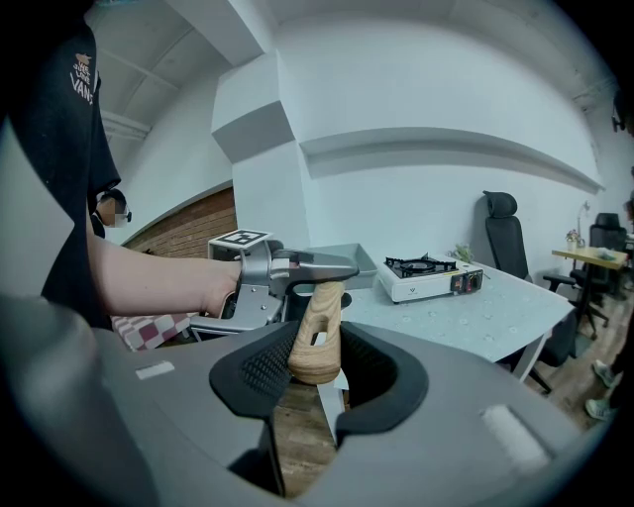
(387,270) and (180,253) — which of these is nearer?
(387,270)

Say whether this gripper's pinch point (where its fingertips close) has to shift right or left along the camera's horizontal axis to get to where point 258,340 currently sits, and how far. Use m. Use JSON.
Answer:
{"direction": "left", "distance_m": 0.028}

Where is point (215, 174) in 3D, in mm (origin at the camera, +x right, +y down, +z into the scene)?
(-682, -514, 807)

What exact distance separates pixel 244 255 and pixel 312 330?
0.097m

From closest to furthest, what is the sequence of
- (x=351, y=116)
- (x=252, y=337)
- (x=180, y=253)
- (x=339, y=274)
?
(x=252, y=337), (x=339, y=274), (x=351, y=116), (x=180, y=253)

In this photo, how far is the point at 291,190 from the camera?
0.663 metres

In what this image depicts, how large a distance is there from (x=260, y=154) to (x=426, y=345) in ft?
2.939

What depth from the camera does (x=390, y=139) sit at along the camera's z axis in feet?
2.132

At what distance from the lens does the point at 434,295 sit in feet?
1.247

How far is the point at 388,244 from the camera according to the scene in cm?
78.7

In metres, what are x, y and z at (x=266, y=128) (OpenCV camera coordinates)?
(-0.244, -0.588, 0.565)

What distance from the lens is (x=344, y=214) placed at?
80.9 centimetres

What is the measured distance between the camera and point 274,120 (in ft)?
1.762

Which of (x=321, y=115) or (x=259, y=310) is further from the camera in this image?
(x=321, y=115)

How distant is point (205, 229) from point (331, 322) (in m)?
1.345

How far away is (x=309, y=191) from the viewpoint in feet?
2.428

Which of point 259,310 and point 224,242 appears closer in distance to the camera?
point 259,310

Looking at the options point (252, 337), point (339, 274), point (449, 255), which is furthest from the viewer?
point (449, 255)

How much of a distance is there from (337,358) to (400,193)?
876mm

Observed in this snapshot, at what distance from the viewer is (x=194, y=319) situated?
102 millimetres

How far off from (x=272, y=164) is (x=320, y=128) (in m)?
0.299

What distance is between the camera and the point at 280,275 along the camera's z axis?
155mm

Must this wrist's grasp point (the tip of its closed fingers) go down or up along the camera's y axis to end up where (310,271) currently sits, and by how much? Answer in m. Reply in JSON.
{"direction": "up", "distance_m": 0.033}

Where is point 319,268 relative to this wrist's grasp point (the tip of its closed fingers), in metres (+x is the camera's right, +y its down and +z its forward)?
(0.008, -0.036, 0.048)

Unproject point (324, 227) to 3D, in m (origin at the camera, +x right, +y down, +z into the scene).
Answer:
(0.033, -0.144, 0.840)

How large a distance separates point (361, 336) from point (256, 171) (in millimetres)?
839

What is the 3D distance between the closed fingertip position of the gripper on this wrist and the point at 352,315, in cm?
34.3
